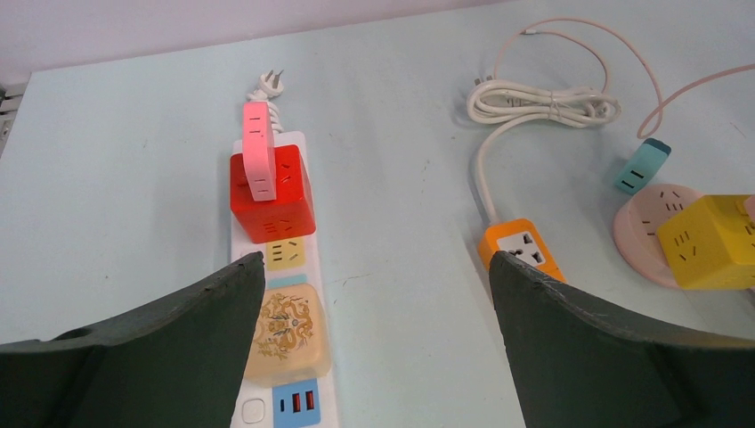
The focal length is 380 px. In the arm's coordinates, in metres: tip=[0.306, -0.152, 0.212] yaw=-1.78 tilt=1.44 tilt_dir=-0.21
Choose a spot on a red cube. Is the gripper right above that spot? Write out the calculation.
Red cube: pixel (279, 218)
Where the gripper would land: (381, 368)
Error right in the picture ≈ -0.084 m
Error up in the picture ≈ 0.105 m
Picture right, in the arm's axes = (cos(yaw), sin(yaw)) = (cos(-1.78), sin(-1.78)) = (-0.208, -0.978)
Picture up, in the arm's axes = (-sin(yaw), cos(yaw)) = (0.978, -0.208)
Move = error right × picture right + error up × picture up = -0.084 × (-0.208, -0.978) + 0.105 × (0.978, -0.208) = (0.120, 0.060) m
Goal = tip + move = (0.306, -0.152) + (0.120, 0.060) = (0.426, -0.092) m
Length of the move = √(0.120² + 0.060²) = 0.134 m
Lined up (within 0.02 m)? 0.134 ≥ 0.02, so no
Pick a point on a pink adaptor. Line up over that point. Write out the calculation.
Pink adaptor: pixel (258, 138)
Where the gripper would land: (381, 368)
Error right in the picture ≈ -0.082 m
Error up in the picture ≈ 0.121 m
Picture right, in the arm's axes = (cos(yaw), sin(yaw)) = (cos(-1.78), sin(-1.78)) = (-0.208, -0.978)
Picture up, in the arm's axes = (-sin(yaw), cos(yaw)) = (0.978, -0.208)
Move = error right × picture right + error up × picture up = -0.082 × (-0.208, -0.978) + 0.121 × (0.978, -0.208) = (0.135, 0.055) m
Goal = tip + move = (0.306, -0.152) + (0.135, 0.055) = (0.441, -0.097) m
Length of the move = √(0.135² + 0.055²) = 0.146 m
Lined up to begin with (within 0.02 m)? 0.146 ≥ 0.02, so no
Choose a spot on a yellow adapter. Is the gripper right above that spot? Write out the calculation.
Yellow adapter: pixel (706, 236)
Where the gripper would land: (381, 368)
Error right in the picture ≈ 0.253 m
Error up in the picture ≈ 0.077 m
Picture right, in the arm's axes = (cos(yaw), sin(yaw)) = (cos(-1.78), sin(-1.78)) = (-0.208, -0.978)
Picture up, in the arm's axes = (-sin(yaw), cos(yaw)) = (0.978, -0.208)
Move = error right × picture right + error up × picture up = 0.253 × (-0.208, -0.978) + 0.077 × (0.978, -0.208) = (0.023, -0.263) m
Goal = tip + move = (0.306, -0.152) + (0.023, -0.263) = (0.329, -0.415) m
Length of the move = √(0.023² + (-0.263)²) = 0.264 m
Lined up (within 0.02 m)? 0.264 ≥ 0.02, so no
